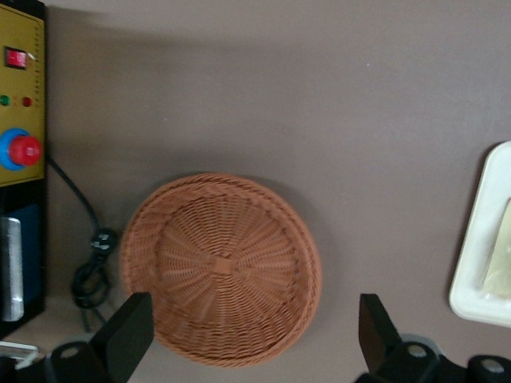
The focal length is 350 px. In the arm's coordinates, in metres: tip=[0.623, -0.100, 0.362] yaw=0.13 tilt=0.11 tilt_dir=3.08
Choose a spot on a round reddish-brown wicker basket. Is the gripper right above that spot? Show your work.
Round reddish-brown wicker basket: pixel (223, 253)
Going straight down, the gripper lands at: (301, 184)
Gap right in the picture ≈ -0.118 m
Gap up in the picture ≈ -0.106 m
Picture right, in the arm's axes = (cos(yaw), sin(yaw)) = (cos(0.13), sin(0.13)) = (0.992, 0.130)
Picture up, in the arm's axes = (-sin(yaw), cos(yaw)) = (-0.130, 0.992)
Move = gap right × picture right + gap up × picture up = -0.118 × (0.992, 0.130) + (-0.106) × (-0.130, 0.992) = (-0.103, -0.120) m
New position = tip + move = (0.623, -0.100) + (-0.103, -0.120) = (0.520, -0.220) m
Distance to move = √((-0.103)² + (-0.120)²) = 0.158 m
Lined up (within 0.02 m)? 0.158 ≥ 0.02, so no
